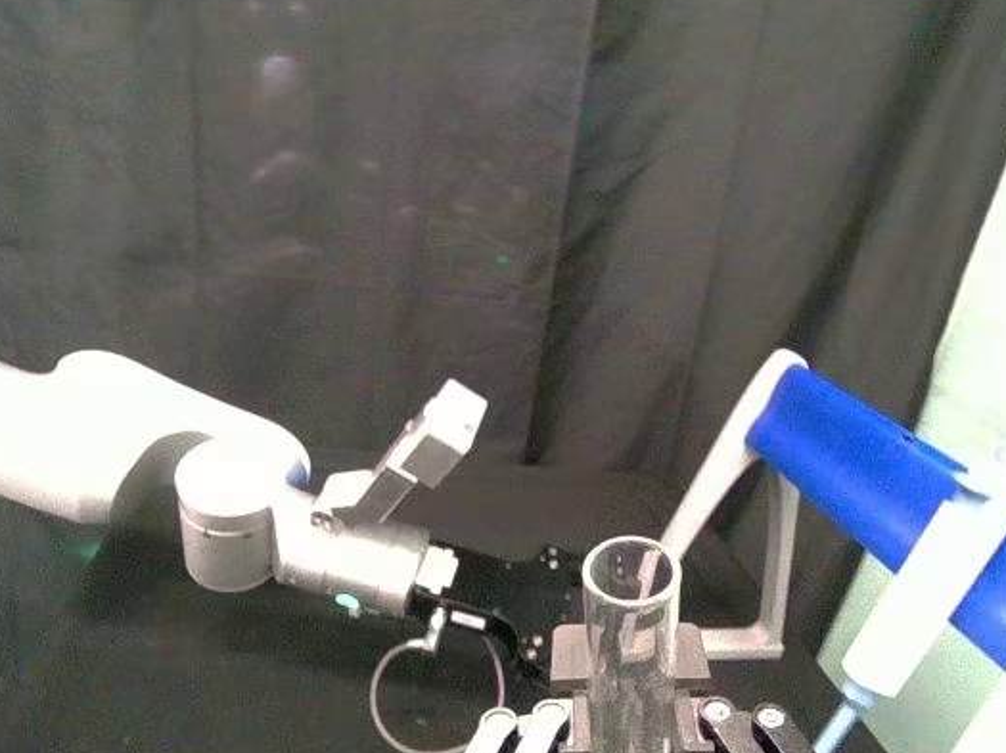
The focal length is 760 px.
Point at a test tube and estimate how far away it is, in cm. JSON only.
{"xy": [633, 581], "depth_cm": 16.3}
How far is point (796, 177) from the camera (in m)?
0.863
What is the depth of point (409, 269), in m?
0.826
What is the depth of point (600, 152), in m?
0.821
